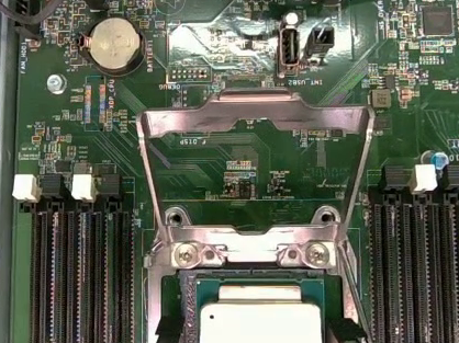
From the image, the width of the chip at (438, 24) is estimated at 1 cm.
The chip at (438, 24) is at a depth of 16 cm.
